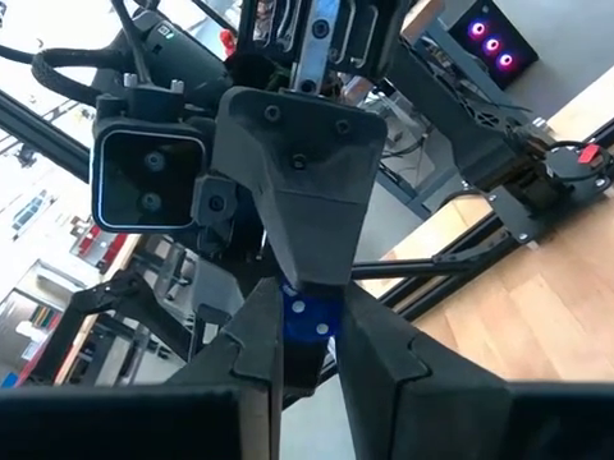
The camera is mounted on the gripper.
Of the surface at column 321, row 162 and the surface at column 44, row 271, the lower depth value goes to the surface at column 321, row 162.
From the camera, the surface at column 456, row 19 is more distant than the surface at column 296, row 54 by 204.5 cm.
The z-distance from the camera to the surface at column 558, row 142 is 57.4 cm.
